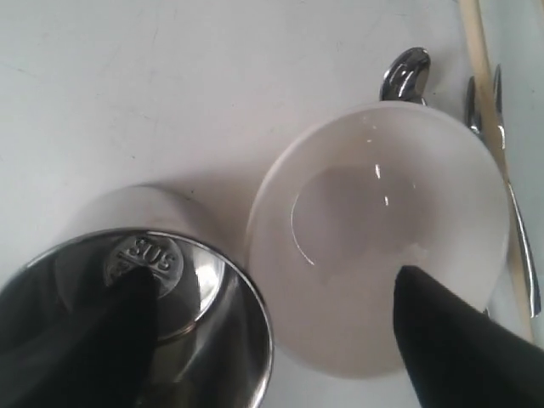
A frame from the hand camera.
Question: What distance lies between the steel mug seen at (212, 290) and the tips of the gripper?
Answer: 92 mm

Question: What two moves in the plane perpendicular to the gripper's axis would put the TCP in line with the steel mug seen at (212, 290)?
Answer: left by 30 mm; down by 48 mm

